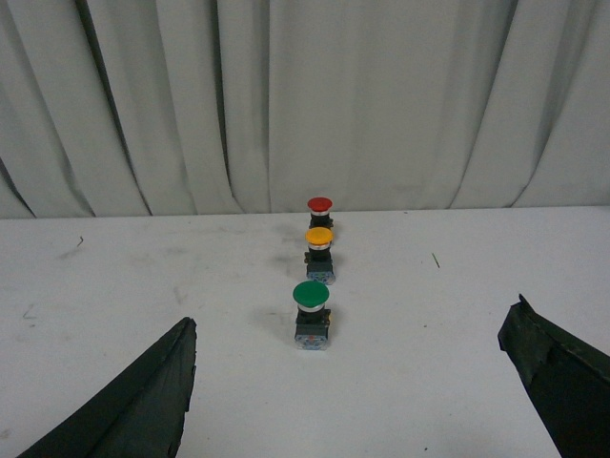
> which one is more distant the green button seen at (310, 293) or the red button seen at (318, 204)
The red button
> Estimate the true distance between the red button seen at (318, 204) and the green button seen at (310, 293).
About 209 millimetres
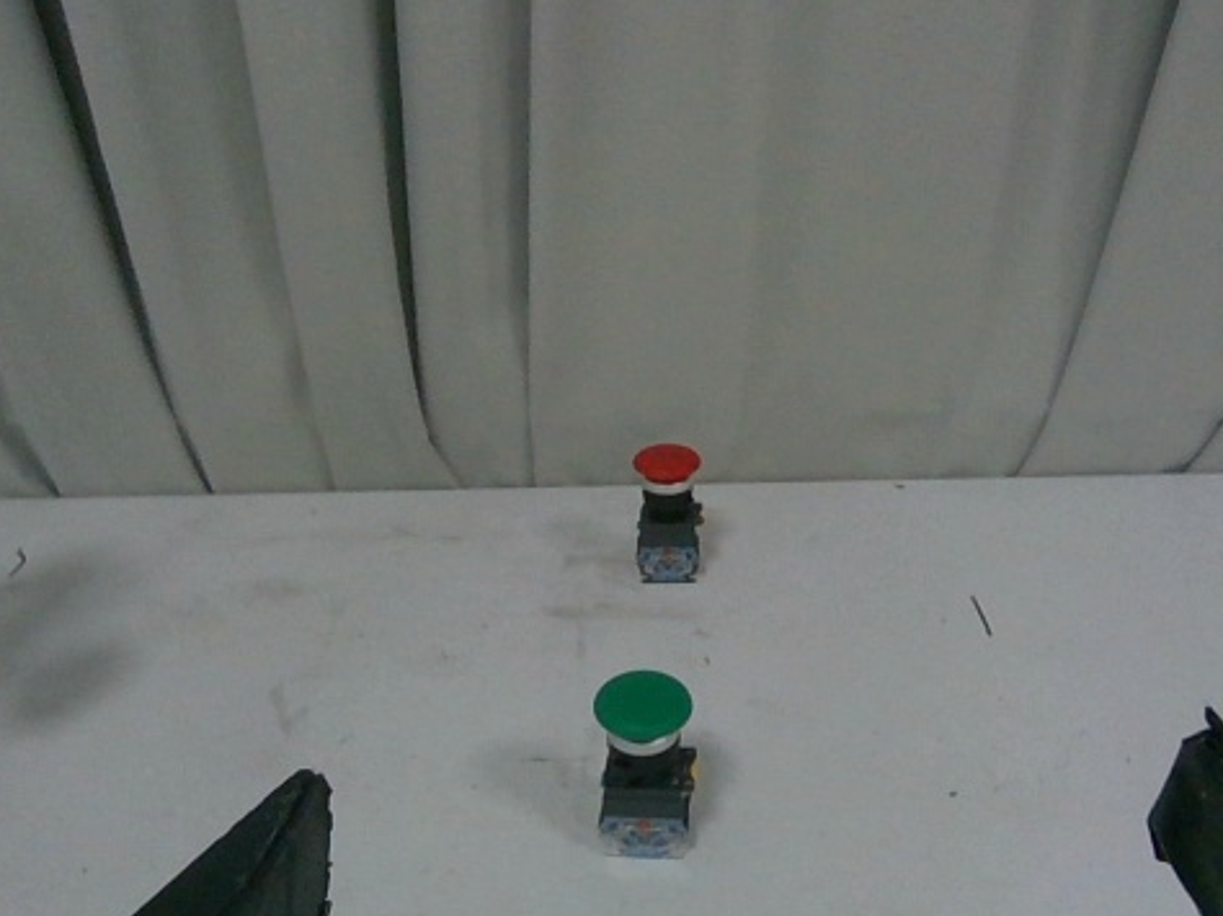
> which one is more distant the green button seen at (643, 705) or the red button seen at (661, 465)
The red button
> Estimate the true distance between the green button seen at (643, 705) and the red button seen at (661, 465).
About 207 millimetres
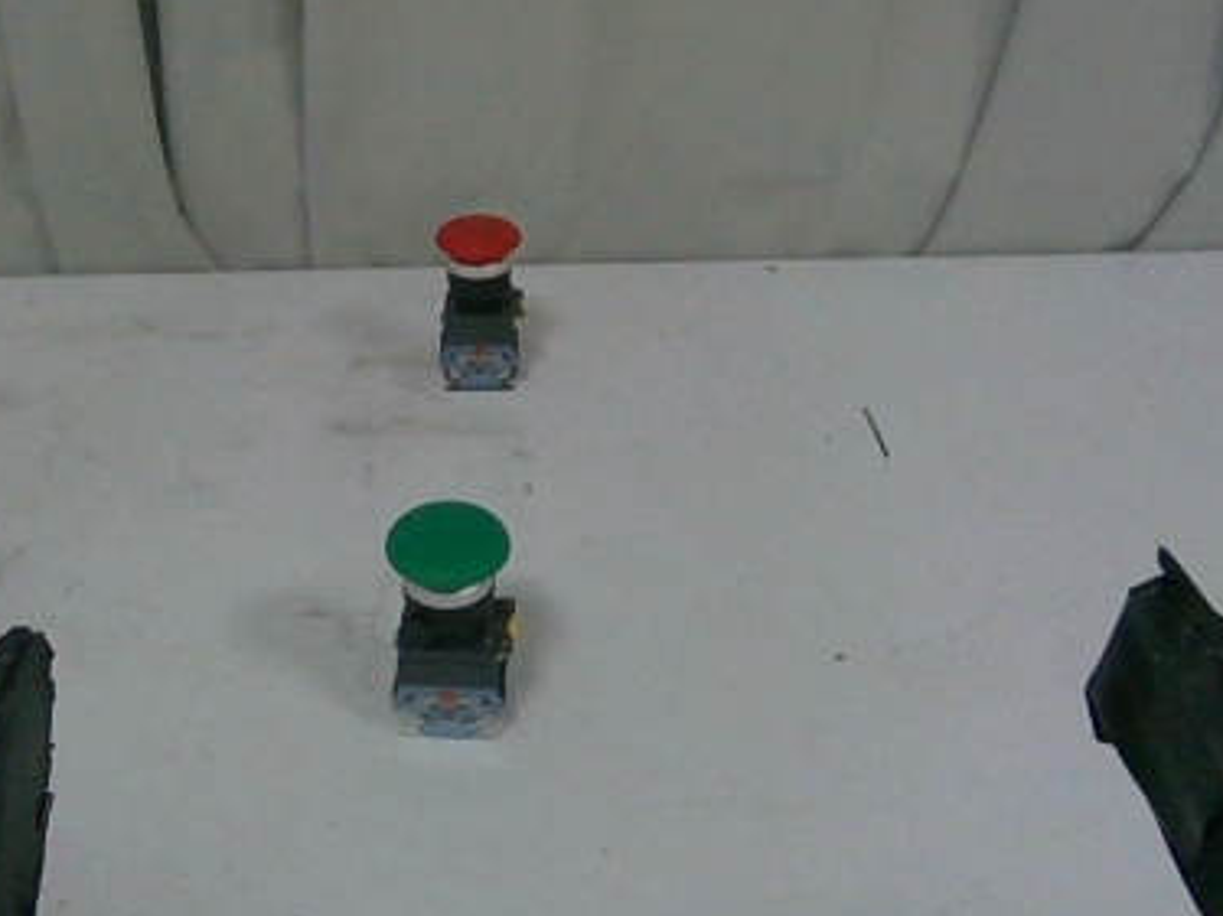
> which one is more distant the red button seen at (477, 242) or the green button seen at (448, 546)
The red button
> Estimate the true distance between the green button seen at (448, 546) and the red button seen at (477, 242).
About 207 millimetres
